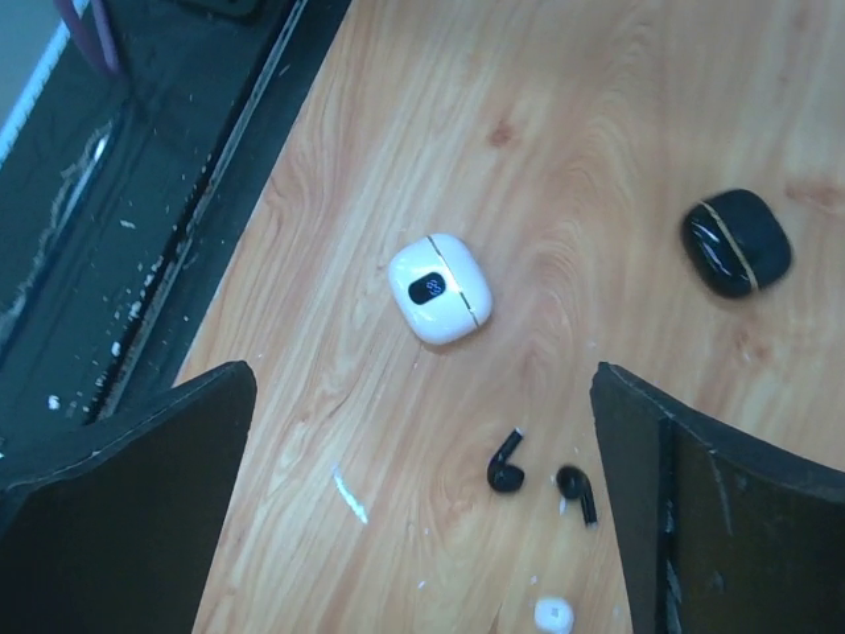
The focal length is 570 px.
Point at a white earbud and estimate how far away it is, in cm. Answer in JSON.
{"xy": [553, 606], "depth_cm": 26.6}
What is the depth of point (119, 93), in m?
0.336
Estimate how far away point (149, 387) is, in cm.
30.8
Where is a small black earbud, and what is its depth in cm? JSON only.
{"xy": [503, 474], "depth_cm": 27.4}
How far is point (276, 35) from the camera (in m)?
0.341
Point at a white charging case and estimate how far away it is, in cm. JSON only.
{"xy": [437, 283], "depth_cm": 27.9}
